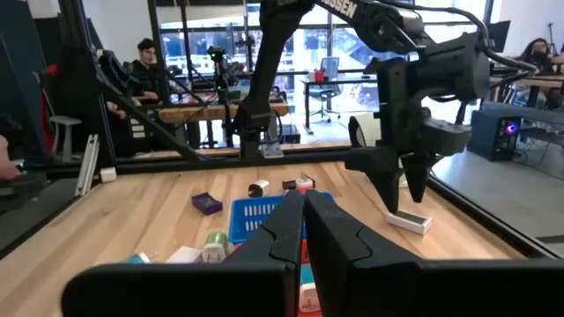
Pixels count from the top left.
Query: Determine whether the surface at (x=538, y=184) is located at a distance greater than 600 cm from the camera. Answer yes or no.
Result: no
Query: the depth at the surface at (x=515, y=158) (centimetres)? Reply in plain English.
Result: The surface at (x=515, y=158) is at a depth of 301.2 cm.
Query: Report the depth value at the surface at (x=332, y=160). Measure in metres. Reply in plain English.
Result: Relative to the camera, the surface at (x=332, y=160) sits at a depth of 0.760 m.
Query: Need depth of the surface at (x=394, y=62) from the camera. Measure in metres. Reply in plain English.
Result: The surface at (x=394, y=62) is at a depth of 0.382 m.
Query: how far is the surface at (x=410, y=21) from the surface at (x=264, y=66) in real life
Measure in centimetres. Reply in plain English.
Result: Going straight from the surface at (x=264, y=66) to the surface at (x=410, y=21) covers 31.5 cm.
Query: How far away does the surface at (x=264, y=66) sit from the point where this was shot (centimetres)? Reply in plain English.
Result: Seen from the camera, the surface at (x=264, y=66) lies at a depth of 61.4 cm.
